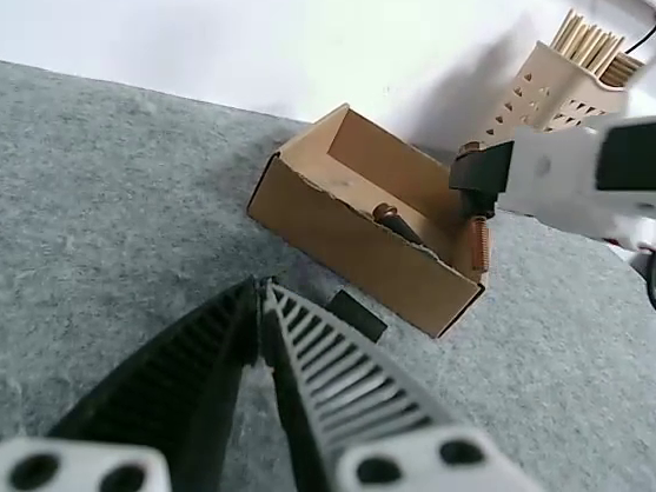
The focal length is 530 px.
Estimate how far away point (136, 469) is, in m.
0.07
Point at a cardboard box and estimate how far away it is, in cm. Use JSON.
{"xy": [376, 163], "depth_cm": 46.3}
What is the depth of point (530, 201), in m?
0.23
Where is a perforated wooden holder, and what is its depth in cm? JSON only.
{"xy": [554, 92], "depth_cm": 48.2}
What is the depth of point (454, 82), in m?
0.56
